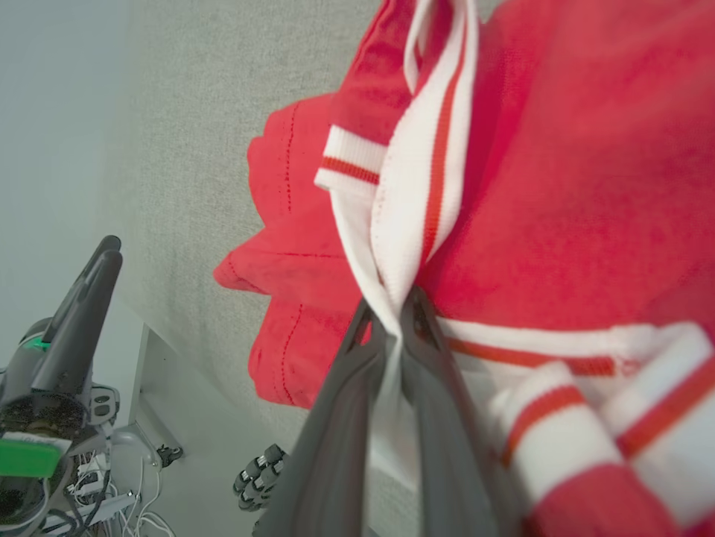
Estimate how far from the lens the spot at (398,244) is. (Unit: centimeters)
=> 9.1 cm
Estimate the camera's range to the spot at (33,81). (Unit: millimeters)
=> 786 mm
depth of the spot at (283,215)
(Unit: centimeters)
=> 15.0 cm
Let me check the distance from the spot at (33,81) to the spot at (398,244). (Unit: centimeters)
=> 106.3 cm
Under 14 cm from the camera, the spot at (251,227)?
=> no
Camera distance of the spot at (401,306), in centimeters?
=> 9.2 cm
